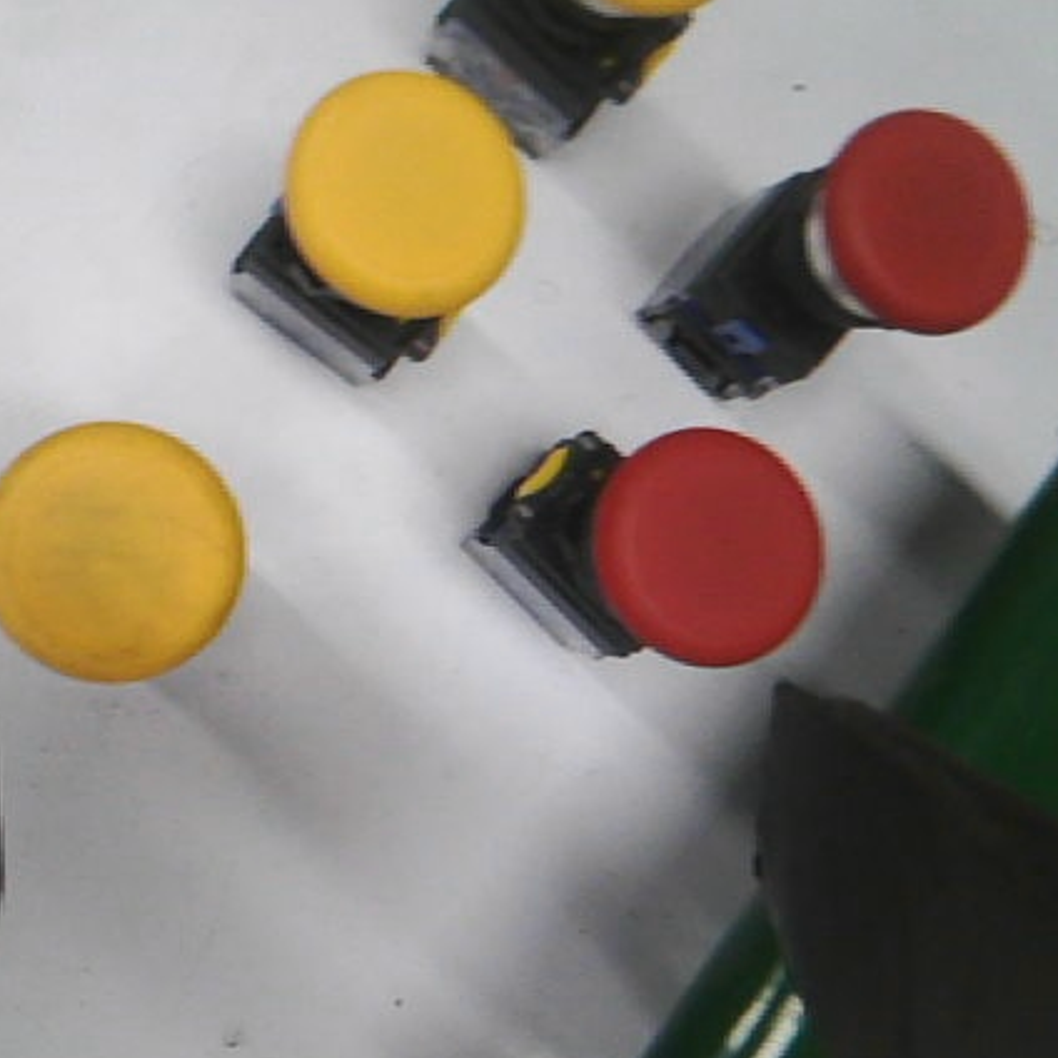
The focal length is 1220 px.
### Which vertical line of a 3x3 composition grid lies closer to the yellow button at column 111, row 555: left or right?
left

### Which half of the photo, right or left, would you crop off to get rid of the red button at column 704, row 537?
right

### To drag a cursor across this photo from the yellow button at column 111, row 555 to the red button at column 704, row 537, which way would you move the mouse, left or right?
right

